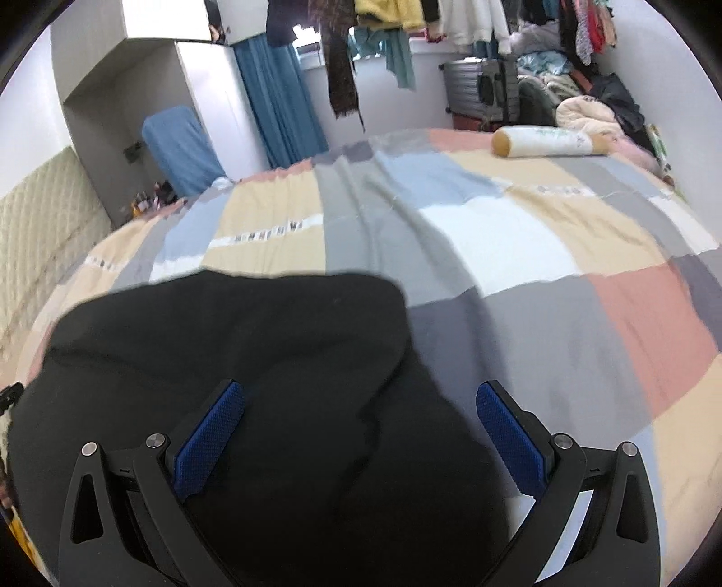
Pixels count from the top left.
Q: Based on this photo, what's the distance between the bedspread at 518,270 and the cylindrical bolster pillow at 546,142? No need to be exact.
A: approximately 0.46 m
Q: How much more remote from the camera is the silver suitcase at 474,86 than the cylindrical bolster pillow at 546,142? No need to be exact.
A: approximately 0.71 m
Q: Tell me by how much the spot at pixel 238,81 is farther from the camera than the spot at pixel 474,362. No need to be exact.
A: approximately 1.04 m
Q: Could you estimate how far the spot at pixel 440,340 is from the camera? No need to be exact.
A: approximately 0.22 m
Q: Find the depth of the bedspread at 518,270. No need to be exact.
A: approximately 0.26 m
